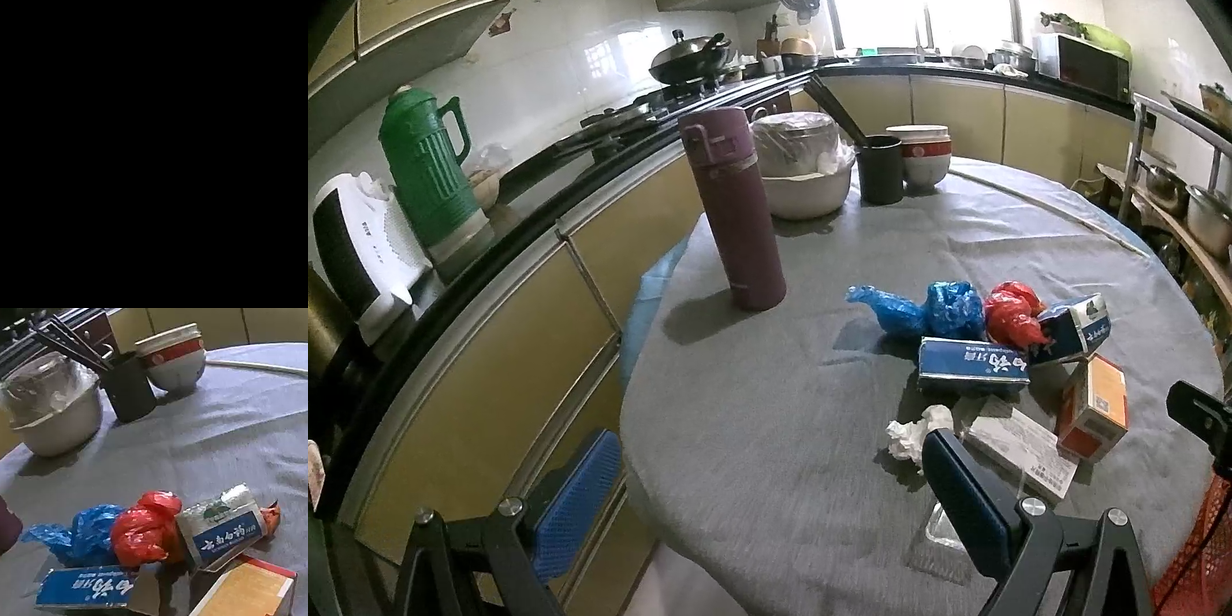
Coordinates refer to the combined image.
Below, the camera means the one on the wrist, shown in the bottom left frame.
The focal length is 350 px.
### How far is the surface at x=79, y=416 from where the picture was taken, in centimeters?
57.0cm

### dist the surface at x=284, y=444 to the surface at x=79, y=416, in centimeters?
32.8cm

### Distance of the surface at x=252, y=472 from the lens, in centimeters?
38.0cm

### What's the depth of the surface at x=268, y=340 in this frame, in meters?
1.466m

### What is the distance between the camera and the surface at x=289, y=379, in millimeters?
548mm

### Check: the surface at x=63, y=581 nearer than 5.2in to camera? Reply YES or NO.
NO

